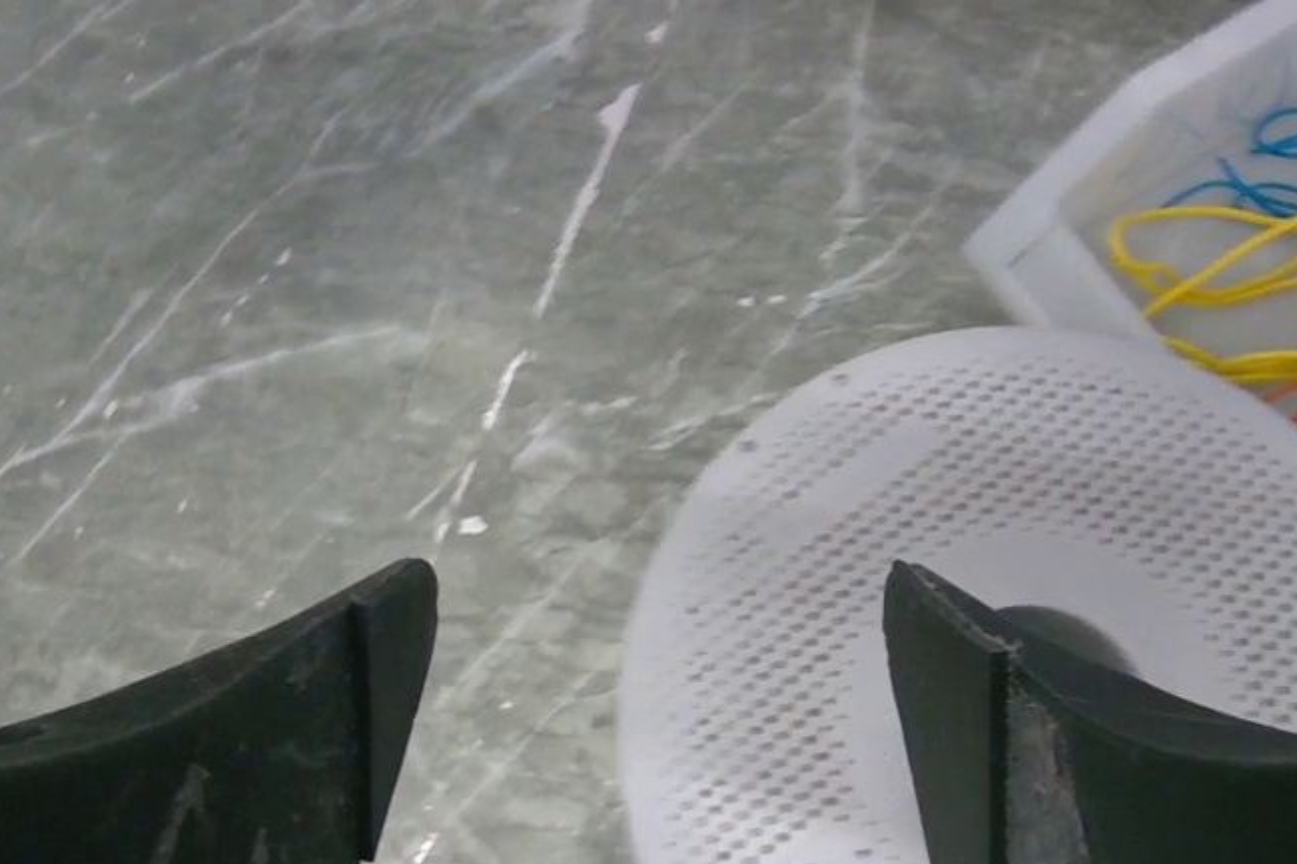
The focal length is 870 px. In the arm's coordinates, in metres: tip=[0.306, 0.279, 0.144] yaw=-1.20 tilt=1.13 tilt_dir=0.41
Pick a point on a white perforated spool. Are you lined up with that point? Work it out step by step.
White perforated spool: pixel (1068, 601)
Going straight down, the gripper lands at: (695, 619)
Gap right in the picture ≈ 0.092 m
Gap up in the picture ≈ 0.004 m
Picture right, in the arm's axes = (cos(yaw), sin(yaw)) = (cos(-1.20), sin(-1.20)) = (0.362, -0.932)
Picture up, in the arm's axes = (-sin(yaw), cos(yaw)) = (0.932, 0.362)
Move = gap right × picture right + gap up × picture up = 0.092 × (0.362, -0.932) + 0.004 × (0.932, 0.362) = (0.037, -0.084) m
Target = tip + move = (0.306, 0.279) + (0.037, -0.084) = (0.343, 0.195) m
Length of the move = √(0.037² + (-0.084)²) = 0.092 m
Lined up (within 0.02 m)? 0.092 ≥ 0.02, so no
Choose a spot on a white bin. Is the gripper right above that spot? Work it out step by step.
White bin: pixel (1108, 200)
Going straight down, the gripper lands at: (695, 619)
Gap right in the picture ≈ 0.124 m
Gap up in the picture ≈ 0.128 m
Picture right, in the arm's axes = (cos(yaw), sin(yaw)) = (cos(-1.20), sin(-1.20)) = (0.362, -0.932)
Picture up, in the arm's axes = (-sin(yaw), cos(yaw)) = (0.932, 0.362)
Move = gap right × picture right + gap up × picture up = 0.124 × (0.362, -0.932) + 0.128 × (0.932, 0.362) = (0.164, -0.069) m
Target = tip + move = (0.306, 0.279) + (0.164, -0.069) = (0.470, 0.210) m
Length of the move = √(0.164² + (-0.069)²) = 0.178 m
Lined up (within 0.02 m)? 0.178 ≥ 0.02, so no
